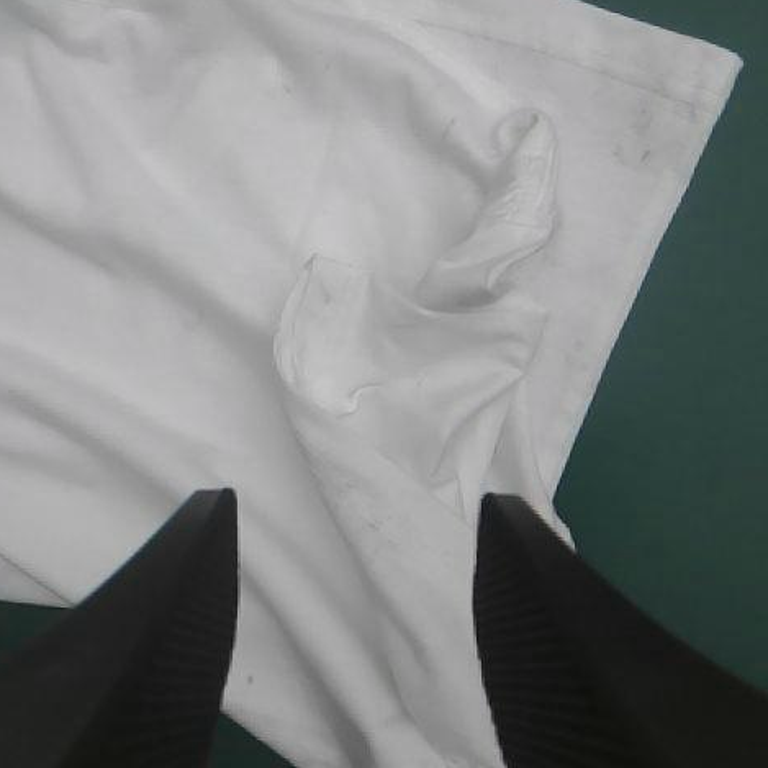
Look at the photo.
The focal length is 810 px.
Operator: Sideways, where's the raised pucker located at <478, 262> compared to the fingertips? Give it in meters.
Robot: 0.044 m to the right
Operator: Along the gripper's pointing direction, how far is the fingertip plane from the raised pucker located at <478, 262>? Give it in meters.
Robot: Roughly 0.168 m
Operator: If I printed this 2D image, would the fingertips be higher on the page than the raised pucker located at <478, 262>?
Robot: No
